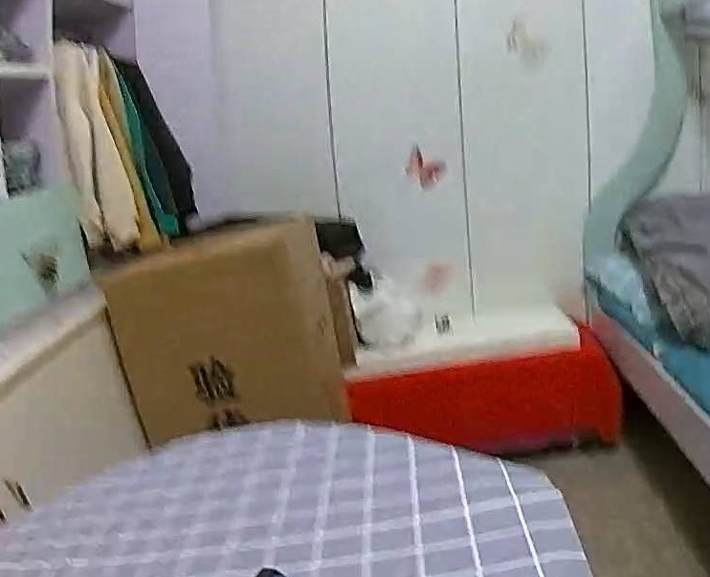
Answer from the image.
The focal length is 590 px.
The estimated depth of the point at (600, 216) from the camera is 6 ft.
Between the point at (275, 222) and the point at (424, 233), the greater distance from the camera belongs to the point at (424, 233).
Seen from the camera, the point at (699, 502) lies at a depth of 4 ft.
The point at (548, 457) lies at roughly 5 ft from the camera.
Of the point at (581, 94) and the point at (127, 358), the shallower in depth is the point at (127, 358).
